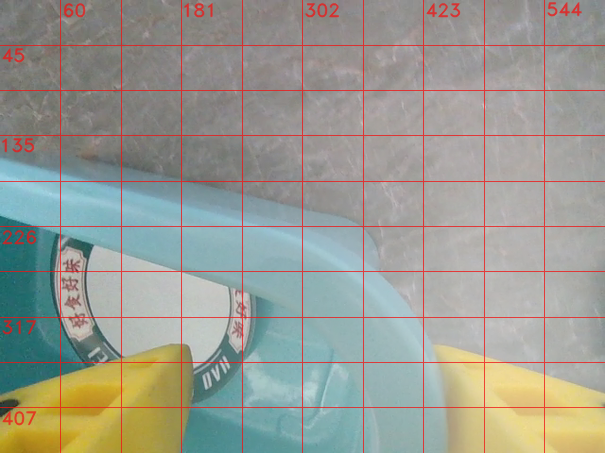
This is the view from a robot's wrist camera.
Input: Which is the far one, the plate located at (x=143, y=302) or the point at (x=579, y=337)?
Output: the plate located at (x=143, y=302)
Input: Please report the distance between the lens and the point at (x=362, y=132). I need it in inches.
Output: 9.5 inches
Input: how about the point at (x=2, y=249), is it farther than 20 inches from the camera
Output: no
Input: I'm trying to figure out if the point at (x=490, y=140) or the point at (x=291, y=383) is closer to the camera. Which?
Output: the point at (x=490, y=140)
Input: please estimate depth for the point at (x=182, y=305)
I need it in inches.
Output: 11.0 inches
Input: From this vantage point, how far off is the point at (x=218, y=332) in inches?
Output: 10.7 inches
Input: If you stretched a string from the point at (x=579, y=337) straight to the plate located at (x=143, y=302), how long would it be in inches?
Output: 12.0 inches
